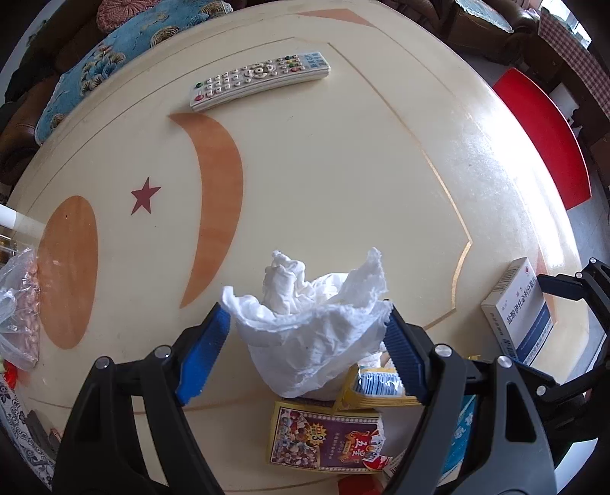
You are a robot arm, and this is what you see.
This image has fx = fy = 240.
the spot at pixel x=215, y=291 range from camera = 0.157 m
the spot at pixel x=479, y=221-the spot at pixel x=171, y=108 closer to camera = the spot at pixel x=479, y=221
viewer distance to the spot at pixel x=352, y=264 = 0.158 m
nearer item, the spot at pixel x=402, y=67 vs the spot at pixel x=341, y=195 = the spot at pixel x=341, y=195
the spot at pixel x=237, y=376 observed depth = 0.143 m
